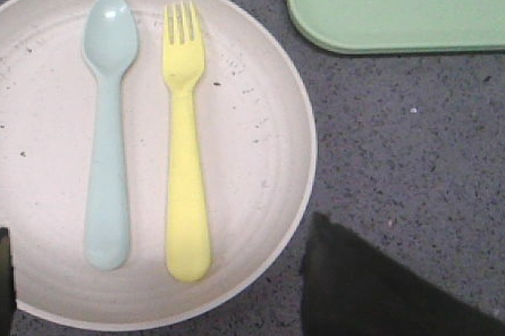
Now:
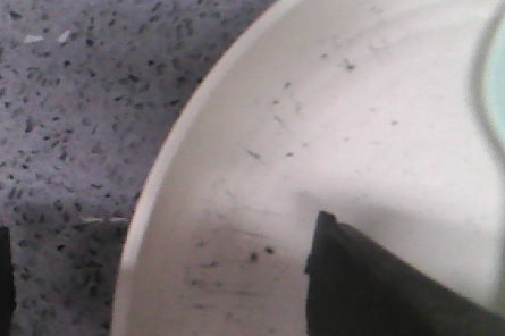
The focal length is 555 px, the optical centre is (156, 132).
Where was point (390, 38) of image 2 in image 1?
[45, 37]
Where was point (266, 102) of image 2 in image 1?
out of view
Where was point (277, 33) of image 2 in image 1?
out of view
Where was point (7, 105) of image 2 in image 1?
out of view
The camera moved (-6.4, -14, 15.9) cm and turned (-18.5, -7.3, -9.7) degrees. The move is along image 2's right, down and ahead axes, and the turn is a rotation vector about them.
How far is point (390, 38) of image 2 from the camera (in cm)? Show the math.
Same point in image 1: (45, 37)
Lens distortion: small
Without the rotation = (45, 37) rotated by (18.5, 7.3, 9.7) degrees = (144, -176)
Parallax in x = 144 - 390 = -246 px
Pixels from centre = 144 - 156 = -12 px
Depth = (focal length · move right - pixels from centre · move ahead) / parallax = (555 · (-6.4) - (-12) · 15.9) / (-246) = (-3552 - (-190.8)) / (-246) = -3361.2 / (-246) = 13.7 cm
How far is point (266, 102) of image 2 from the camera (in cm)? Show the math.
Same point in image 1: out of view, so can't triangulate
Depth by eye ≈ 13.2 cm
